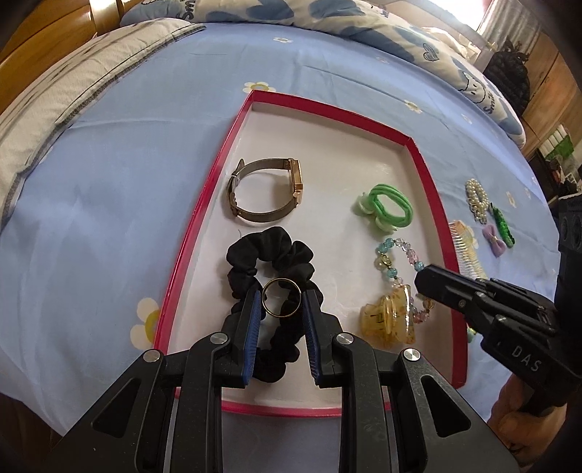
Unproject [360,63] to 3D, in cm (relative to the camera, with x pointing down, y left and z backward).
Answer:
(-43.6, -19.6, -40.3)

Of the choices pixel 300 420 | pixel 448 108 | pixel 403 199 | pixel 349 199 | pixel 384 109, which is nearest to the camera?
pixel 300 420

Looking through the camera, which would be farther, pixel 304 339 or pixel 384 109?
pixel 384 109

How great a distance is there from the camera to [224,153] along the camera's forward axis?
0.17 metres

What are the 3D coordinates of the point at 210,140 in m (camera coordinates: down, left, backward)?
(-0.098, 0.069, -0.200)

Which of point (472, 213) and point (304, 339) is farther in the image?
point (472, 213)

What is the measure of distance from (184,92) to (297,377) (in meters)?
0.34

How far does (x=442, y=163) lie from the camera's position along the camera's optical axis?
0.897 ft

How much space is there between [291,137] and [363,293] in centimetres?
17.0

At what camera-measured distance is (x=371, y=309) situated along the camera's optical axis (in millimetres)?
136

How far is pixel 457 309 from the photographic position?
0.341 ft

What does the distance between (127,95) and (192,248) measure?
29.8 cm

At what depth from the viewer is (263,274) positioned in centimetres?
14.5

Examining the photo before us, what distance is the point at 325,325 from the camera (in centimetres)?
8.9

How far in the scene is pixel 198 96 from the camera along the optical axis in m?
0.23

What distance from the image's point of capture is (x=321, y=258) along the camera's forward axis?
0.534 ft

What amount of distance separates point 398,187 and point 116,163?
30.1 centimetres

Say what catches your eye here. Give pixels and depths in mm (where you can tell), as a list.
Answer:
- thin gold ring (282, 303)
- green hair tie (387, 209)
- red-rimmed tray (421, 166): 217 mm
- beaded bracelet (393, 255)
- black scrunchie (269, 258): 139 mm
- watch (267, 197): 180 mm
